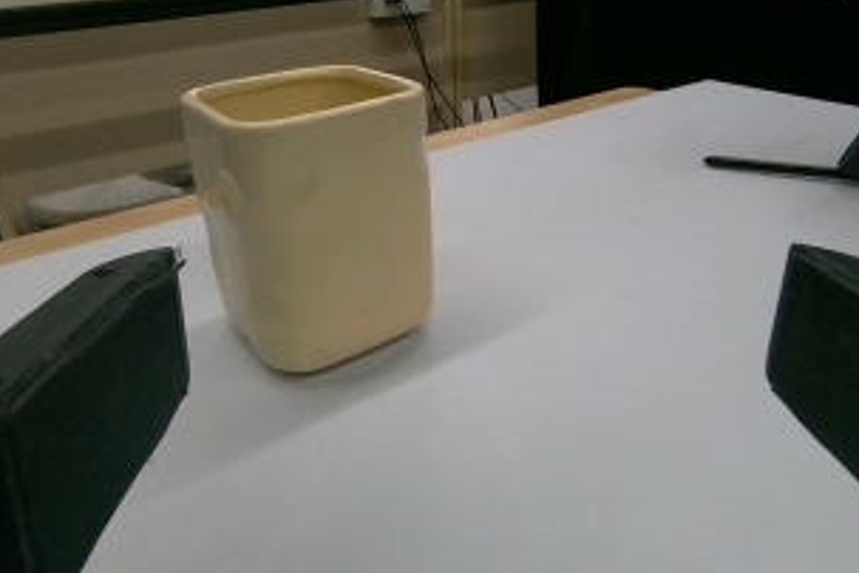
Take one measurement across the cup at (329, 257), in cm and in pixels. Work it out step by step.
Real span ≈ 13.3 cm
Endpoints: (296, 69), (347, 360)
Span in pixels = √((347 − 296)² + (360 − 69)²) = 295 px
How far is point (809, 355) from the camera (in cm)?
8.4
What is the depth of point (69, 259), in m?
0.373
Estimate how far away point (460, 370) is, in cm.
25.6
